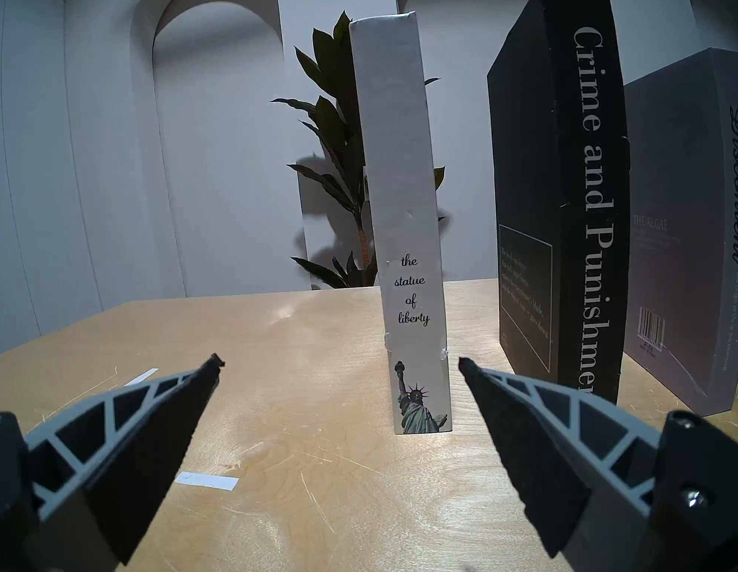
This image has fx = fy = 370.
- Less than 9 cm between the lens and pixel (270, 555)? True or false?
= false
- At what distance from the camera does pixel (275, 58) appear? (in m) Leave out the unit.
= 1.582
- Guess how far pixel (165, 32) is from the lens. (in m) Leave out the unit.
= 1.610
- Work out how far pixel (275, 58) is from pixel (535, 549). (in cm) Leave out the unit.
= 193.3
